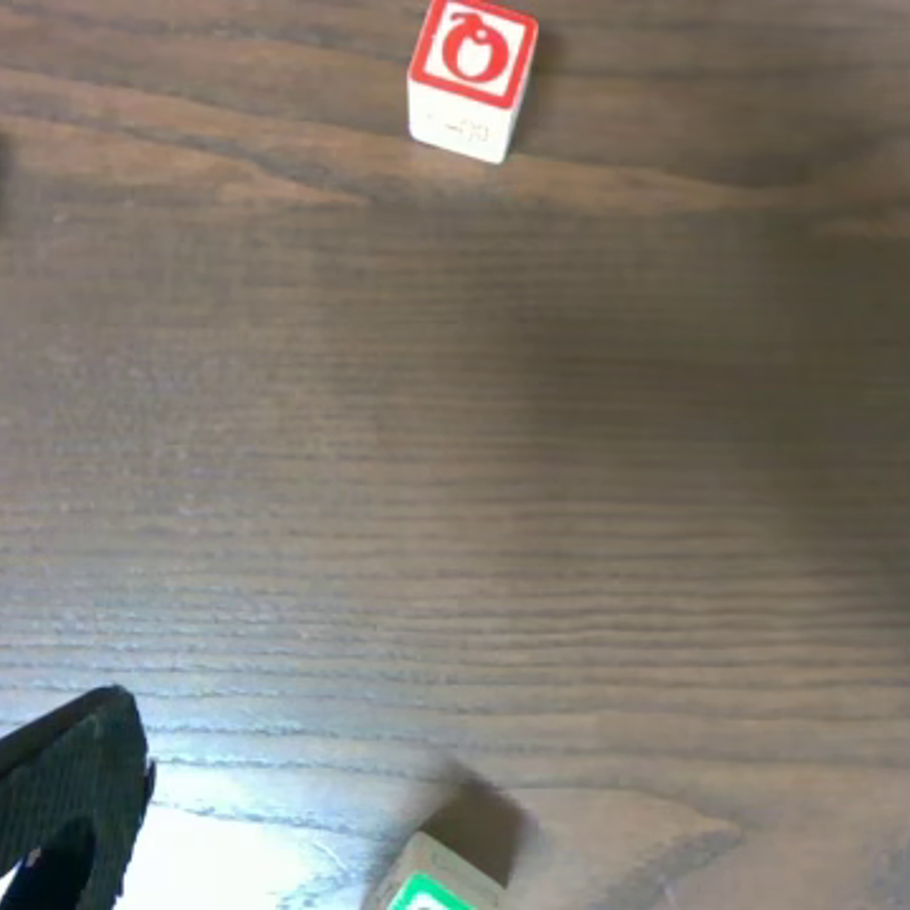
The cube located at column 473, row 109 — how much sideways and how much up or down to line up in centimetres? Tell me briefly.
You'd go 1.7 cm left and 6.3 cm up.
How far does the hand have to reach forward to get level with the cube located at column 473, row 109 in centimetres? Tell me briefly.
It's 16.9 cm.
